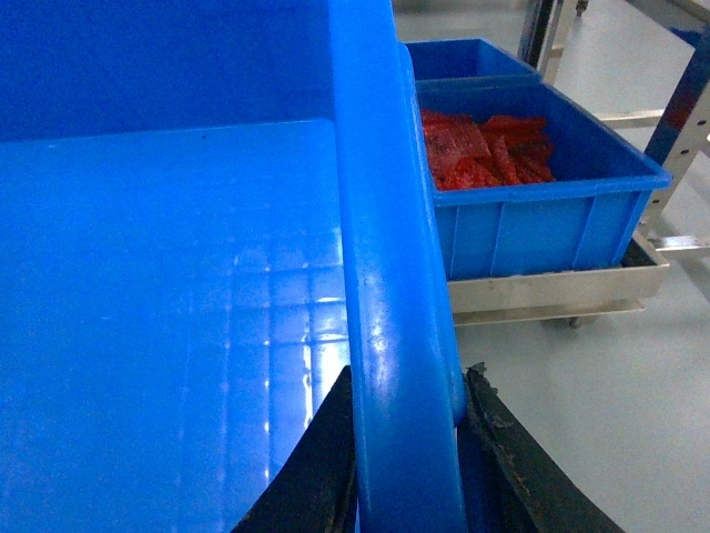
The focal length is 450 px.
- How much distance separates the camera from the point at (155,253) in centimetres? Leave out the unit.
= 25.4
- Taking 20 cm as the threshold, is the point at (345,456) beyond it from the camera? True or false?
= false
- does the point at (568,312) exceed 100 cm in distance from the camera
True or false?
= false
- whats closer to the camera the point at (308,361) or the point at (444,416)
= point at (444,416)
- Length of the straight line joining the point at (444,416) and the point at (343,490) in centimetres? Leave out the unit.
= 2.0
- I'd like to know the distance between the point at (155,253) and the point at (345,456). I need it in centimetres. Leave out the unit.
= 22.2
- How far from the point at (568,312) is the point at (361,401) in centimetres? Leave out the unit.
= 77.6
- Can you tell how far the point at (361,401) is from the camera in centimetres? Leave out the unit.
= 7.7
